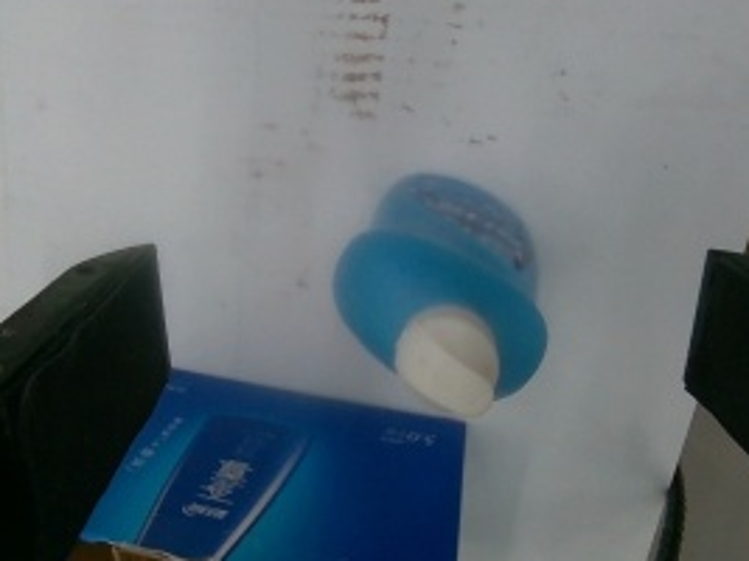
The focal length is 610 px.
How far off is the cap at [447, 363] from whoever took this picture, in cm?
Looks like 18.8 centimeters.
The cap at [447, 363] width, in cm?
My estimate is 3.4 centimeters.
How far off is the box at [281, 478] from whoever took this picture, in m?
Roughly 0.333 meters.
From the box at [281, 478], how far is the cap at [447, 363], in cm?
Around 18.6 centimeters.
